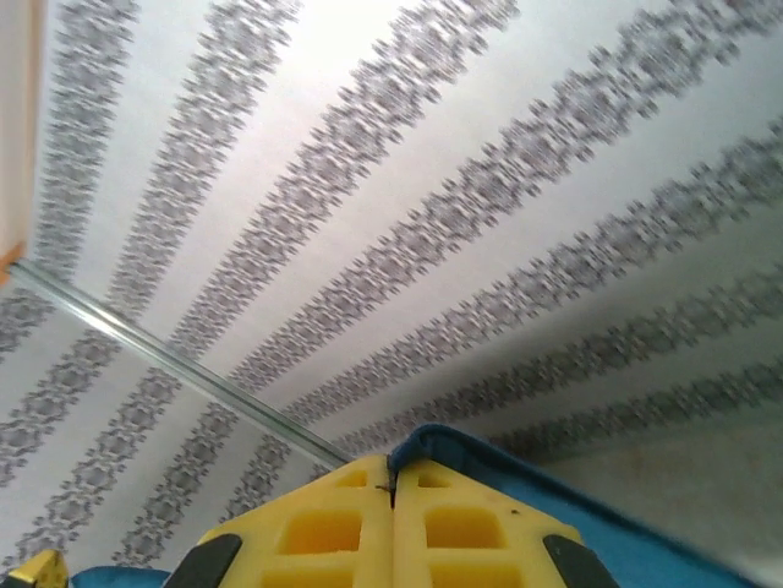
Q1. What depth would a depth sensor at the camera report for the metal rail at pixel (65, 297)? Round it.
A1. 89 cm

